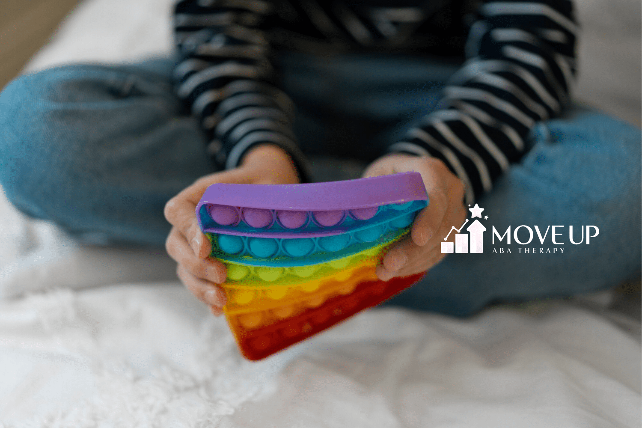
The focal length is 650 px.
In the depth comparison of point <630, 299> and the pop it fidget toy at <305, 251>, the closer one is the pop it fidget toy at <305, 251>.
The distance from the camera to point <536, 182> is 17.5 inches.
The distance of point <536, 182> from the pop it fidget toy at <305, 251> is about 7.5 inches.
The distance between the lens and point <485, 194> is 17.9 inches.
